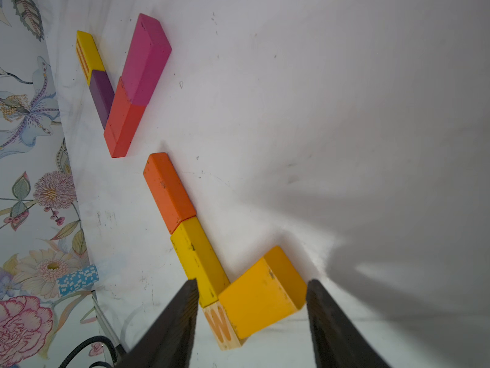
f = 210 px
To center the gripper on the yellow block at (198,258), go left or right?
left
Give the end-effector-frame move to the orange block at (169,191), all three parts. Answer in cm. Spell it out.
left six centimetres, then up one centimetre, then forward eight centimetres
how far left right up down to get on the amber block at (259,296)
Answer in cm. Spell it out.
right zero centimetres, then down two centimetres
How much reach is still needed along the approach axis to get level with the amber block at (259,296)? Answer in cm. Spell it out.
one centimetre
